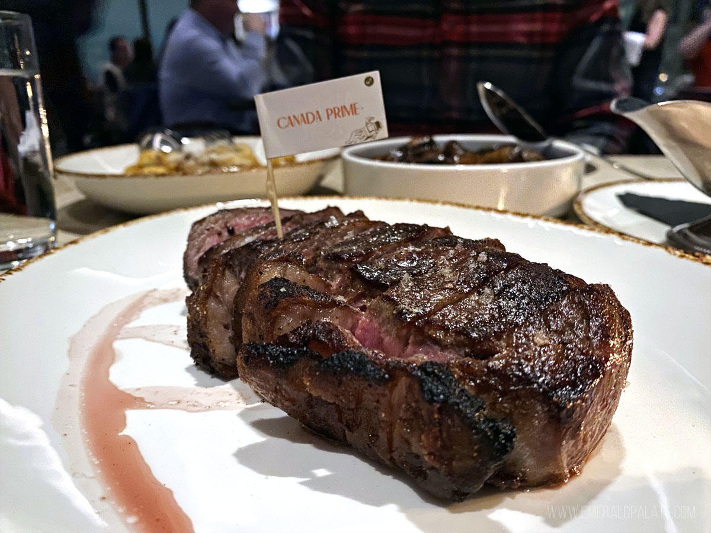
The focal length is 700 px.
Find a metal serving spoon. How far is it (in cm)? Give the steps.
Pixel: (527, 124)
Endpoints: (476, 89), (648, 178)
Size in pixels = √((648 - 476)² + (178 - 89)²) = 194 px
Actual size ≈ 16.0 cm
Distance from the camera = focal length × actual size / size in pixels = 700 × 16.0 / 194 = 57.7 cm
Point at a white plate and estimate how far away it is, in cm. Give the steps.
Pixel: (182, 188)
Endpoints: (58, 173), (323, 173)
Size in pixels = 323 - 58 = 265 px
Actual size ≈ 18.0 cm
Distance from the camera = focal length × actual size / size in pixels = 700 × 18.0 / 265 = 47.5 cm
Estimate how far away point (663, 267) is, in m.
0.36
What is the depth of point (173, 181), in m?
0.47
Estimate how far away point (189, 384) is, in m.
0.33
